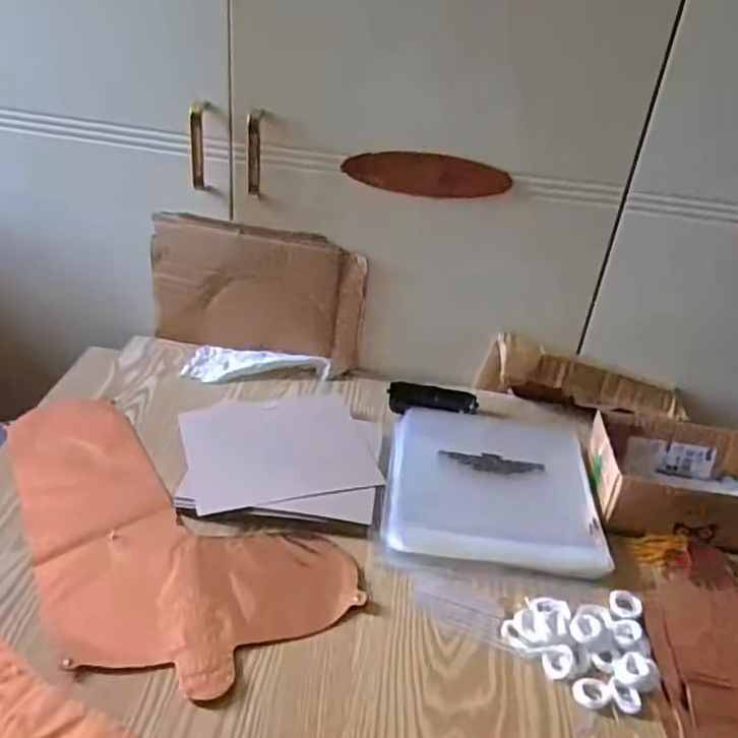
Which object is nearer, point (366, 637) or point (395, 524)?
point (366, 637)

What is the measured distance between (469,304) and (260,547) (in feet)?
1.38

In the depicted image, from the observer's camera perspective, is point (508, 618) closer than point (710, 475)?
Yes

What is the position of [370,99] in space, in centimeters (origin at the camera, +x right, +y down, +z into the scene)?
(0.2, -31.0, 76.2)

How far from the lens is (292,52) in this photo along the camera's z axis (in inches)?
29.11

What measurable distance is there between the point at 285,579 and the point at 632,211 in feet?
1.92

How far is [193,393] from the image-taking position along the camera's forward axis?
0.84 m

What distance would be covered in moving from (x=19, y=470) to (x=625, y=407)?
72.3 cm

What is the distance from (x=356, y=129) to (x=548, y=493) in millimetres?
468

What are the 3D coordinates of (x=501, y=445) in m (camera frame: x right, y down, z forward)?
(0.153, 0.089, 0.767)

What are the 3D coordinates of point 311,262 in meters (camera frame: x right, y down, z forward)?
(-0.074, -0.137, 0.857)

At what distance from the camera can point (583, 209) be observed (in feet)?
2.60

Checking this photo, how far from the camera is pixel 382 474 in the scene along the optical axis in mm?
722

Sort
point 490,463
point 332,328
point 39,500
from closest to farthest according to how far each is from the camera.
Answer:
point 39,500 < point 490,463 < point 332,328

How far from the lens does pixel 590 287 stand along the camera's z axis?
2.770 feet

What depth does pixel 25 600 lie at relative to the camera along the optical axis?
1.845 feet

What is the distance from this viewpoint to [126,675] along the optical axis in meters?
0.51

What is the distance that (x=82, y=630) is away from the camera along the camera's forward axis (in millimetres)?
536

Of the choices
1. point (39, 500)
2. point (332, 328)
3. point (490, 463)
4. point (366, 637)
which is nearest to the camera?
point (366, 637)

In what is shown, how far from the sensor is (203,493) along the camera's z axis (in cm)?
66.4

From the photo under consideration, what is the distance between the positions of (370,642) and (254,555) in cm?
13.8

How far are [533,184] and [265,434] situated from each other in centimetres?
42.8

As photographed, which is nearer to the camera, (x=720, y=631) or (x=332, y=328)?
(x=720, y=631)
